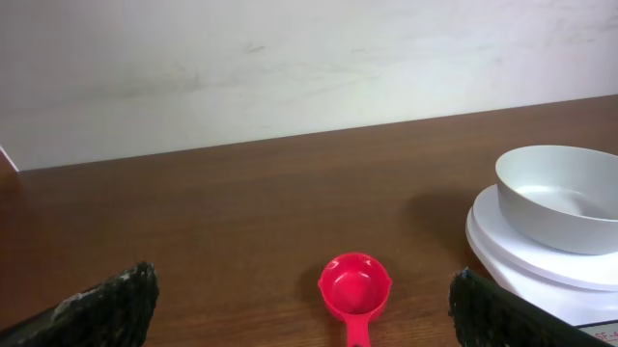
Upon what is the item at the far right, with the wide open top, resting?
A white, rounded, stacked base.
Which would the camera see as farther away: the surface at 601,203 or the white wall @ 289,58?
the white wall @ 289,58
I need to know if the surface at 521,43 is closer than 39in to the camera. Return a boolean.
true
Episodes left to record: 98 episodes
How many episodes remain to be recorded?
There are 98 episodes left to record.
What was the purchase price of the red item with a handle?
The photo cannot show this.
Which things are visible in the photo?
A red cup-like utensil, a white bowl on a white base, a brown table, a white wall and dark gripper fingers.
